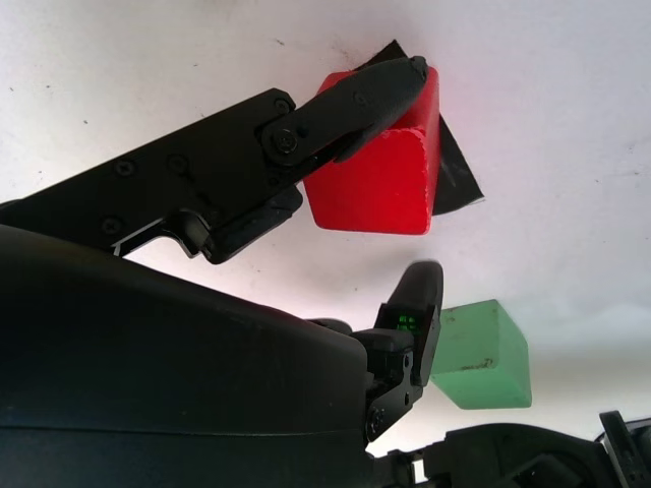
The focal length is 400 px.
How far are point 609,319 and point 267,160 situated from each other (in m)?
0.247

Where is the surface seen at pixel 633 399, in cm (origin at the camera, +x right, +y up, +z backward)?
(22.3, -11.5, -29.6)

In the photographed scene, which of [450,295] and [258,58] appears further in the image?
[450,295]

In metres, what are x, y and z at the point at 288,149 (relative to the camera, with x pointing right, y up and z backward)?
(-0.010, 0.021, -0.089)

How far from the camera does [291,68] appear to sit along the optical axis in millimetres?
174

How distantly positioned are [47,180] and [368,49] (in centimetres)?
25.1

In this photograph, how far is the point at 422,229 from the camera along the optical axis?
15.4cm

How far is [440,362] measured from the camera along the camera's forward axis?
251 mm

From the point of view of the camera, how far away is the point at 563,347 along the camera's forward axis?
0.895 ft

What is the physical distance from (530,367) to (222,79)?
0.286m

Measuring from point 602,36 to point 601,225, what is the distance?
0.305 feet

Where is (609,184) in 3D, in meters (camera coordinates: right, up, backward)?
(0.124, 0.027, -0.178)

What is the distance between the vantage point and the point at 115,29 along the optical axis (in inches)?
7.13

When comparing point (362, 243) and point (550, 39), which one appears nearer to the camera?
point (550, 39)

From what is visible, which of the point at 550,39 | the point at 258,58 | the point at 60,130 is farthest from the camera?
the point at 60,130

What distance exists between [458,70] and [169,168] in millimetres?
127

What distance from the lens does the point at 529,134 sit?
0.170 meters

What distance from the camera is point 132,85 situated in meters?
0.201

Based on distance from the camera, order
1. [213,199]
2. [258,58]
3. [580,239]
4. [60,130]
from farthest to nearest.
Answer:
1. [60,130]
2. [580,239]
3. [258,58]
4. [213,199]

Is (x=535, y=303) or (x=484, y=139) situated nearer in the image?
(x=484, y=139)

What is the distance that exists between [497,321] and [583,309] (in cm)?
5.2

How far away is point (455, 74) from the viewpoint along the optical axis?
15.9 cm

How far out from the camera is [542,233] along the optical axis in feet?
0.681
